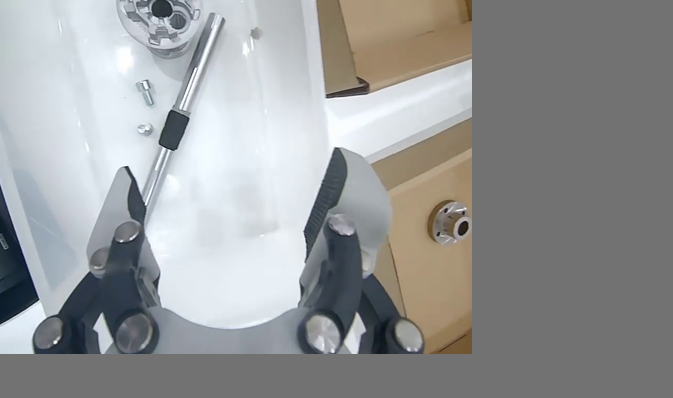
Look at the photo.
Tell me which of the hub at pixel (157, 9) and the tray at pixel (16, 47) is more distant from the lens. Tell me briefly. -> The tray lies farther out.
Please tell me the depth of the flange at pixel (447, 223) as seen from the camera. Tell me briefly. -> Close to 29.7 centimetres.
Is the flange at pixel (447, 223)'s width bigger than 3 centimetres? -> yes
